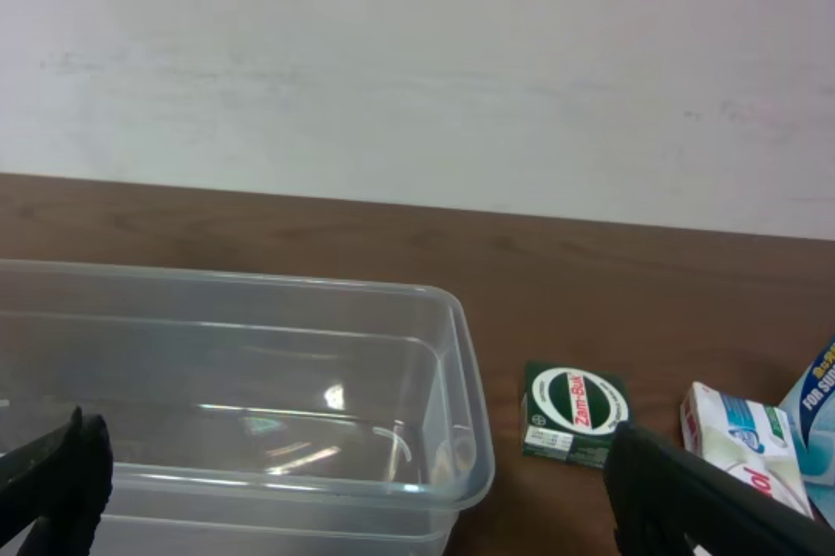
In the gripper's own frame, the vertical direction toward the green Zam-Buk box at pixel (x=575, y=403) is down.
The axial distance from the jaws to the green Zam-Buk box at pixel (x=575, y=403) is 17.1 cm.
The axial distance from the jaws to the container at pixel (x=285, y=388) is 18.0 cm.
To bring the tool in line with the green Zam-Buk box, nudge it right.
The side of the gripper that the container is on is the left.
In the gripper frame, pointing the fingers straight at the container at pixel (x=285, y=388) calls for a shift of 4.5 cm to the left and 12.0 cm down.
